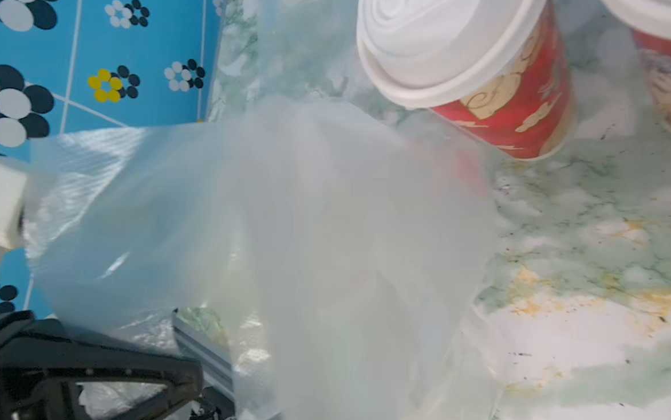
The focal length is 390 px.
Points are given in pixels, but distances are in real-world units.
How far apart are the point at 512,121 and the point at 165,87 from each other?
1.893 feet

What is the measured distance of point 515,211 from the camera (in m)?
0.298

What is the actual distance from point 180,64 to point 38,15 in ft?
0.625

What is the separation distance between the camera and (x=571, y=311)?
263 mm

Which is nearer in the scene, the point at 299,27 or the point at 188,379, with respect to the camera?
the point at 188,379

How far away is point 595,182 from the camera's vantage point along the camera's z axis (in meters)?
0.269

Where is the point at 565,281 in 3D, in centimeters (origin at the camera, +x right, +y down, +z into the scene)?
(16.2, 4.8, 26.9)

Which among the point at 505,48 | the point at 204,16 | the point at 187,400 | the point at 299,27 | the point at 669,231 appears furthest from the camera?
the point at 204,16

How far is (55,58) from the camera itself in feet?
1.727

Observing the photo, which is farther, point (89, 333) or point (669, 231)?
point (669, 231)

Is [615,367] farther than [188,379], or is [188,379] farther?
[615,367]

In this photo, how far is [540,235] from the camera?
0.284 m

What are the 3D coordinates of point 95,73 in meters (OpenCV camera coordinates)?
(-0.344, -0.181, 0.565)

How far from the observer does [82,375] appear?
16.1 cm

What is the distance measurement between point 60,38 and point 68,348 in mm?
516

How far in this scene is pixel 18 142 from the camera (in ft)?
1.665

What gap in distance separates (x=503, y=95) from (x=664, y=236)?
0.148 metres

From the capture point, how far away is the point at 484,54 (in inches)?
6.29

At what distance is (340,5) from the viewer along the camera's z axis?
0.458 metres

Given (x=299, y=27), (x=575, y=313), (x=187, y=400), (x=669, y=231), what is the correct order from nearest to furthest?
(x=187, y=400) → (x=669, y=231) → (x=575, y=313) → (x=299, y=27)

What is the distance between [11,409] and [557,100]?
30.4cm

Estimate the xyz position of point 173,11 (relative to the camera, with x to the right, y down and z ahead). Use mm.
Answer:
(-259, -292, 635)

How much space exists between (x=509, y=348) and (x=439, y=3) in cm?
23.1
